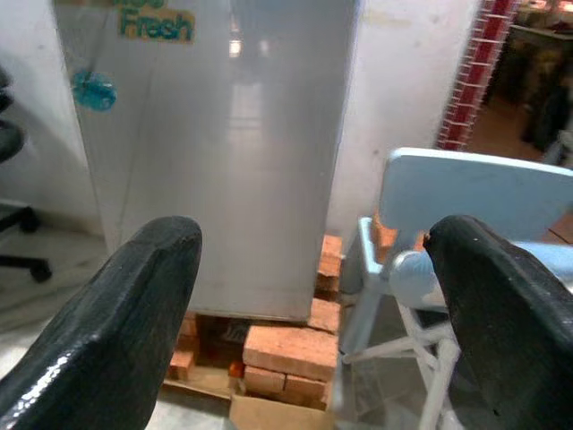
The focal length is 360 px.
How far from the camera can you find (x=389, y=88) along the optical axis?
0.936 metres

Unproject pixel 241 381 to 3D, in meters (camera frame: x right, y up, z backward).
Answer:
(-0.110, -0.416, -0.894)

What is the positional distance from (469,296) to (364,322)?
0.894 metres

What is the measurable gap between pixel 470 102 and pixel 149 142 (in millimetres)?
782

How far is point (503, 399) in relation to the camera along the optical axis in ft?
0.233

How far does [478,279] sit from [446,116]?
38.84 inches

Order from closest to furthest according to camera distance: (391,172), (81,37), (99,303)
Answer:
(99,303), (81,37), (391,172)

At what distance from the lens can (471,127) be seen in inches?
37.40

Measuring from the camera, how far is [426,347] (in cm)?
57.8

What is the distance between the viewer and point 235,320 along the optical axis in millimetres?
1051

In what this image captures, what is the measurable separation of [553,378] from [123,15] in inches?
24.61

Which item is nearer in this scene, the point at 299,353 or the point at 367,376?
the point at 299,353

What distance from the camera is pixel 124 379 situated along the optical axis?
62 mm

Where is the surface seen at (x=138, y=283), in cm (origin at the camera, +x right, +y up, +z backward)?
(-2.7, -1.3, -6.5)

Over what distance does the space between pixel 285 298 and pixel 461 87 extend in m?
0.681

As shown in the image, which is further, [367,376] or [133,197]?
[367,376]

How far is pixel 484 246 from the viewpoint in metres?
0.079

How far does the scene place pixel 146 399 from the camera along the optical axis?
0.070 metres

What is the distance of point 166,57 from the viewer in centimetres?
54.4

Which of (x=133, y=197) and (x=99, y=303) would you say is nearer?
(x=99, y=303)

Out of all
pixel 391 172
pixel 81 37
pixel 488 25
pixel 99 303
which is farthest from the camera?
pixel 488 25

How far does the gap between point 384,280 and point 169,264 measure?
2.723 feet

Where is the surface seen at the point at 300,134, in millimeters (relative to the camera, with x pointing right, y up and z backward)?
(24, 127, -589)
